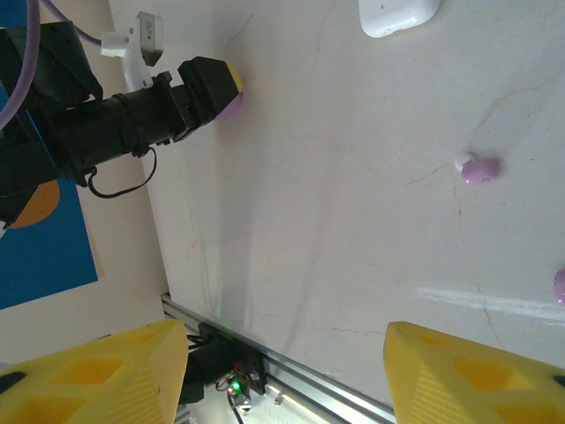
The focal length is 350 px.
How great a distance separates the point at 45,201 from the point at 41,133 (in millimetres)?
481

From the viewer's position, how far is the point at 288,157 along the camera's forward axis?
37.8 centimetres

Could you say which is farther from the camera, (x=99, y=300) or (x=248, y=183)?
(x=99, y=300)

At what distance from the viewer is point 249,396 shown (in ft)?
1.88

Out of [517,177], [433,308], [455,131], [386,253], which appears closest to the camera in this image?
[517,177]

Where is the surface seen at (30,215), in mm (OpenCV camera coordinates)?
(-489, 8, 671)

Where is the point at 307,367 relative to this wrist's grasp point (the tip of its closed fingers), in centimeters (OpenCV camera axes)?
(3.2, 16.3, 34.1)

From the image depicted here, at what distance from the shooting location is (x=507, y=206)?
22.2 centimetres

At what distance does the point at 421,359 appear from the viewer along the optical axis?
7.0cm

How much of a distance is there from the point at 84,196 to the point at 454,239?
72.3 cm

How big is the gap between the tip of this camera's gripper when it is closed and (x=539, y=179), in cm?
19.8

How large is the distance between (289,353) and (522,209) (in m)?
0.34

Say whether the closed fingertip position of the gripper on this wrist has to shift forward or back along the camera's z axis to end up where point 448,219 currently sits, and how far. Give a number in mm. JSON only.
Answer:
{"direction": "forward", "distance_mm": 161}

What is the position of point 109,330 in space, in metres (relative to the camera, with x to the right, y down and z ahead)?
(-0.377, 0.262, 0.760)

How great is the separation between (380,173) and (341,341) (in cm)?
19.0

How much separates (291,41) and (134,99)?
0.17 m

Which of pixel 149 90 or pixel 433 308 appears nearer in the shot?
pixel 433 308

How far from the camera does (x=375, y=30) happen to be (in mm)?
252

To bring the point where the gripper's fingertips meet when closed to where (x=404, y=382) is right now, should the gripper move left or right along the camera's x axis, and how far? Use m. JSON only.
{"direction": "right", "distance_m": 0.027}

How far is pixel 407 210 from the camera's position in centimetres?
28.0

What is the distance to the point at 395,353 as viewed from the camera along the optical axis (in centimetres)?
8.5

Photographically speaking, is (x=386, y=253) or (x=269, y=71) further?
(x=269, y=71)

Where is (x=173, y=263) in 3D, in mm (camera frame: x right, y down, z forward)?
(-225, 108, 727)

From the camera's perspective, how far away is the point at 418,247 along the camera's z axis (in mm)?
279

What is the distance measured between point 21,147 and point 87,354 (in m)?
0.28

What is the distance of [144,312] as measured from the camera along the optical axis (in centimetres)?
80.8

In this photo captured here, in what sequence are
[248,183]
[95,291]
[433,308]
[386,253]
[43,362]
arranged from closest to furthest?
[43,362], [433,308], [386,253], [248,183], [95,291]
